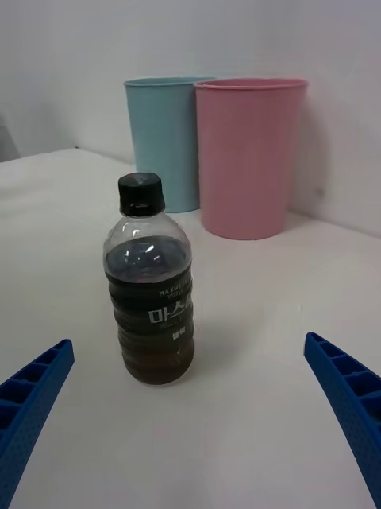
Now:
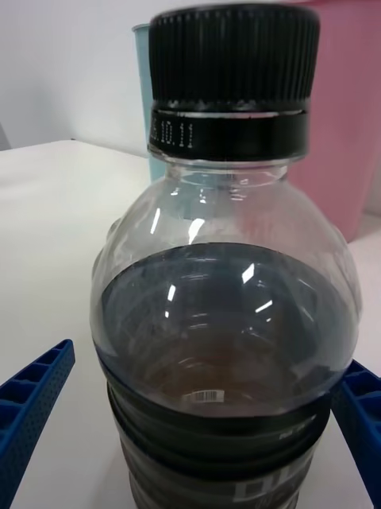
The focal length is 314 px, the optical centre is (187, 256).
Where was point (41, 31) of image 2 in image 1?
[48, 56]
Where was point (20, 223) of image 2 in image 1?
[44, 223]
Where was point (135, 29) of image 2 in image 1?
[126, 85]
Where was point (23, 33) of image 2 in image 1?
[31, 56]
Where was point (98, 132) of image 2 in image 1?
[98, 142]
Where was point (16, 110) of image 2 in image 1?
[24, 119]
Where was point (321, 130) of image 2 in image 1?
[247, 159]
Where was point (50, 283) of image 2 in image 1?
[72, 263]
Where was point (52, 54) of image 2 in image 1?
[57, 75]
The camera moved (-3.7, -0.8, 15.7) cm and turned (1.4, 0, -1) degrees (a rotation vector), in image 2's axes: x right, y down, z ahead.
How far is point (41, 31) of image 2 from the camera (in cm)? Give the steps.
Same point in image 1: (48, 56)
Lens distortion: too large to triangulate
Depth ≈ 82.9 cm
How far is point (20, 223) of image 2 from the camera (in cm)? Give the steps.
Same point in image 1: (44, 223)
Lens distortion: small
With the camera's turn undone = (44, 223) rotated by (-1.4, 0, 1) degrees = (45, 228)
Disparity in x = 45 - 20 = 25 px
Pixels from centre = 45 - 187 = -142 px
Depth = (focal length * move right - pixels from centre * move ahead) / disparity = (314 * (-3.7) - (-142) * 15.7) / 25 = (-1161.8 - (-2229.4)) / 25 = 1067.6 / 25 = 42.7 cm
